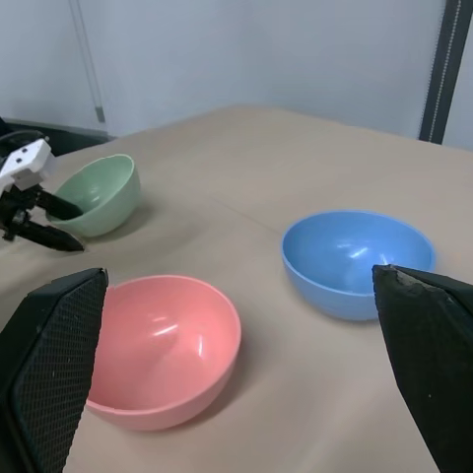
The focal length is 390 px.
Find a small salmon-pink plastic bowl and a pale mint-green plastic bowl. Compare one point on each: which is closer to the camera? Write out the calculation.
Small salmon-pink plastic bowl: at (170, 335), depth: about 32.4 cm
Pale mint-green plastic bowl: at (104, 187), depth: about 52.8 cm
Compare the depths: 32.4 < 52.8
Closer to the camera: small salmon-pink plastic bowl
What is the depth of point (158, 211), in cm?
51.9
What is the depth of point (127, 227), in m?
0.491
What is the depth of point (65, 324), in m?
0.074
